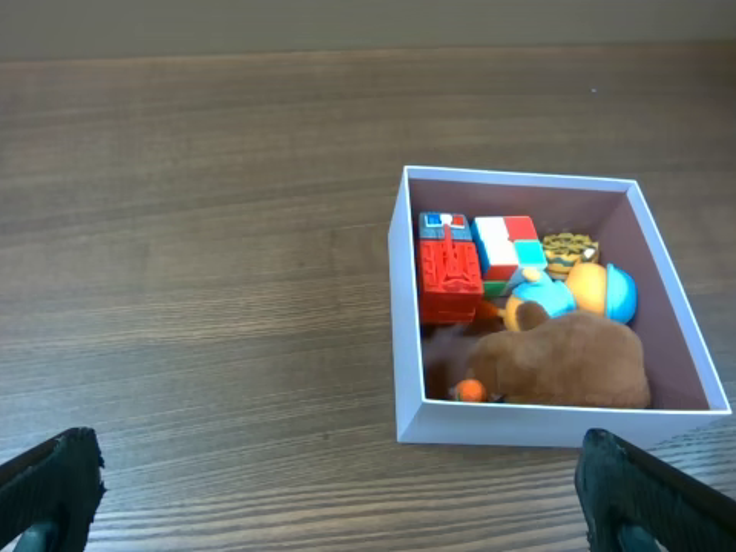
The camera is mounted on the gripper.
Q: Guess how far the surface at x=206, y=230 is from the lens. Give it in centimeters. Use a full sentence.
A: Along the camera's viewing axis, the surface at x=206, y=230 is 44.8 cm out.
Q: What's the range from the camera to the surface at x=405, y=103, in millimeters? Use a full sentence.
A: Seen from the camera, the surface at x=405, y=103 lies at a depth of 573 mm.
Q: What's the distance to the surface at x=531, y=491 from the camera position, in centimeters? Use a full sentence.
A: Relative to the camera, the surface at x=531, y=491 sits at a depth of 35.9 cm.
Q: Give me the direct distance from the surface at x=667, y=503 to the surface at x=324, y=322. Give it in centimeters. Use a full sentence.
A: The distance of the surface at x=667, y=503 from the surface at x=324, y=322 is about 34.9 cm.
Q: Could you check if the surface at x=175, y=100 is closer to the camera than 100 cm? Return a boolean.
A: True
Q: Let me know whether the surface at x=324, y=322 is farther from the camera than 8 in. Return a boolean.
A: True
